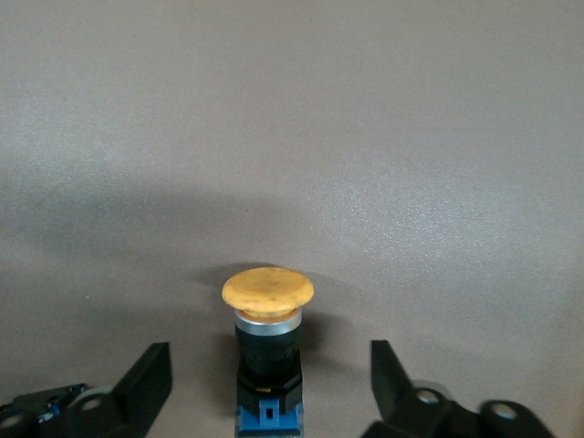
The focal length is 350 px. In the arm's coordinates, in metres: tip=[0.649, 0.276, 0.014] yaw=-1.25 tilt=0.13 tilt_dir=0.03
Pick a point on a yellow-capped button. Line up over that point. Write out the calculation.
Yellow-capped button: pixel (267, 342)
Spot straight below the gripper: (270, 349)
Gap right in the picture ≈ -0.001 m
Gap up in the picture ≈ 0.011 m
Picture right, in the arm's axes = (cos(yaw), sin(yaw)) = (cos(-1.25), sin(-1.25)) = (0.315, -0.949)
Picture up, in the arm's axes = (-sin(yaw), cos(yaw)) = (0.949, 0.315)
Move = gap right * picture right + gap up * picture up = -0.001 * (0.315, -0.949) + 0.011 * (0.949, 0.315) = (0.010, 0.004) m
New position = tip + move = (0.649, 0.276) + (0.010, 0.004) = (0.659, 0.280) m
Length of the move = sqrt(0.010^2 + 0.004^2) = 0.011 m
Lined up before the move (within 0.02 m)? 0.011 < 0.02, so yes
